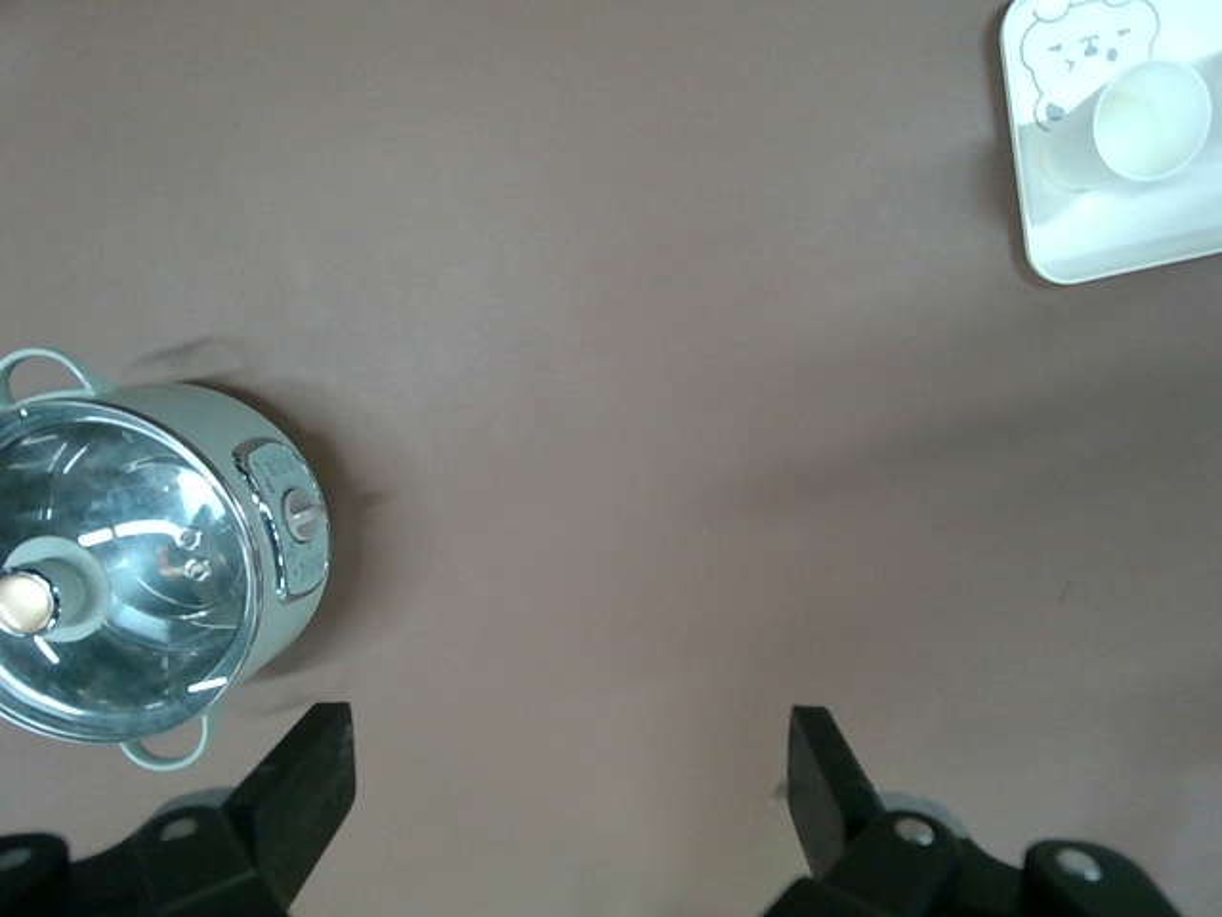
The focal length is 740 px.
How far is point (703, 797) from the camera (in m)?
0.662
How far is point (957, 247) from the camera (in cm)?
58.5
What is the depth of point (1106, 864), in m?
0.093
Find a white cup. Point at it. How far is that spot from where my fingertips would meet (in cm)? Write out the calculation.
Where the fingertips would meet: at (570, 746), depth ≈ 16.4 cm
White cup: at (1138, 132), depth ≈ 53.0 cm
Ahead = object depth - fingertip depth = 53.0 - 16.4 = 36.6 cm
Right of the fingertips ≈ 38.8 cm
Down from the fingertips ≈ -30.4 cm
Straight-line distance = sqrt(ahead^2 + right^2 + down^2) = sqrt(36.6^2 + 38.8^2 + (-30.4)^2) = 61.4 cm
